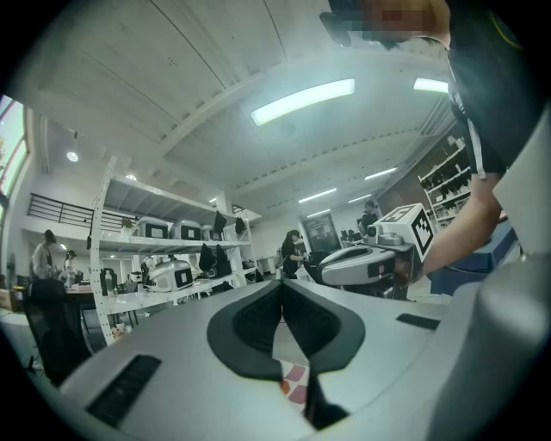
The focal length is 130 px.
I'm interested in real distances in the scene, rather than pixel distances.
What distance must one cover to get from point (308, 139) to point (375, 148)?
1.97 metres

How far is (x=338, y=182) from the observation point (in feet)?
13.29

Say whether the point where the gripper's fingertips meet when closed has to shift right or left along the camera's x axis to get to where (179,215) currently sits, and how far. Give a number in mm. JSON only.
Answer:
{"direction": "left", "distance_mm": 1244}

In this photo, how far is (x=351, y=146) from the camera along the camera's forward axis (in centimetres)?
242.6

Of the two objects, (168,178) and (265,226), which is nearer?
(168,178)

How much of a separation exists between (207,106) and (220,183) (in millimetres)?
1749

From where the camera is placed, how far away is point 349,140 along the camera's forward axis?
7.417 ft

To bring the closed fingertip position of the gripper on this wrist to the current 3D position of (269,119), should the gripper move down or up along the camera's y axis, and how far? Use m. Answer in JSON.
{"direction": "up", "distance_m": 1.172}

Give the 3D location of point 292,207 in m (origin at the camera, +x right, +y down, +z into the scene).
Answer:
(0.603, -0.469, 5.161)

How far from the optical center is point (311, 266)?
1.32m

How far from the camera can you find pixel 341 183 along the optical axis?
4.12m

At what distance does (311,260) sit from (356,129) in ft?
8.29

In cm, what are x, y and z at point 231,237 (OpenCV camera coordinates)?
(-90.2, 36.3, 244.9)

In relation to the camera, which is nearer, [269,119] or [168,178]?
[269,119]

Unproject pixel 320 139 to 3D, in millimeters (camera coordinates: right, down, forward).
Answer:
(805, -1481, 2127)

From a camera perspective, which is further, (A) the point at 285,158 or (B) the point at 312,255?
(A) the point at 285,158

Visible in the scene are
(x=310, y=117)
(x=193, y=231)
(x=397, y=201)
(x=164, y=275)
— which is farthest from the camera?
(x=397, y=201)

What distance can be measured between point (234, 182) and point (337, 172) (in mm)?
2809

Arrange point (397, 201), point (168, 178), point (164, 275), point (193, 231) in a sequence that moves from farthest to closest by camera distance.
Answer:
point (397, 201), point (168, 178), point (193, 231), point (164, 275)

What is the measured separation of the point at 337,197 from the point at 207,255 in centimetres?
539.9

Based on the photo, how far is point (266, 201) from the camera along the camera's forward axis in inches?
165.81

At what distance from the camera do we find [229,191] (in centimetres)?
290.9

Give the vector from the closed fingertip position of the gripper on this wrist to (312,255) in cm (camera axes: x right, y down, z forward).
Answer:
(37.2, 33.7, 121.9)

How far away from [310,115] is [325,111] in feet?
0.79

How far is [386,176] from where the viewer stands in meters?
4.26

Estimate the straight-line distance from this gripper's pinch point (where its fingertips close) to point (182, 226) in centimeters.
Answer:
140.0

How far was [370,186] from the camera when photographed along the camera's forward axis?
4986 mm
